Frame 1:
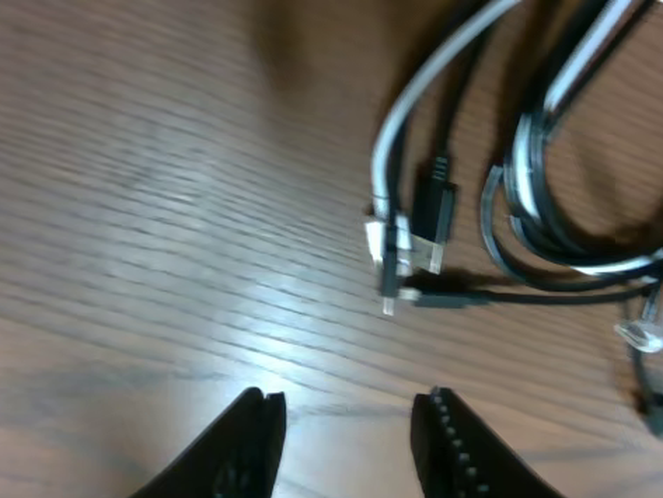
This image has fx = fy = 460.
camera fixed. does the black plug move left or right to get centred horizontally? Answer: left
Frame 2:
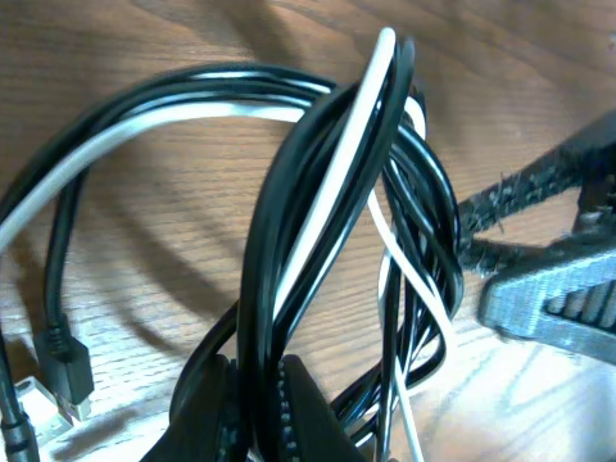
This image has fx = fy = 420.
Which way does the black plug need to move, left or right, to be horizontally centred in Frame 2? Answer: right
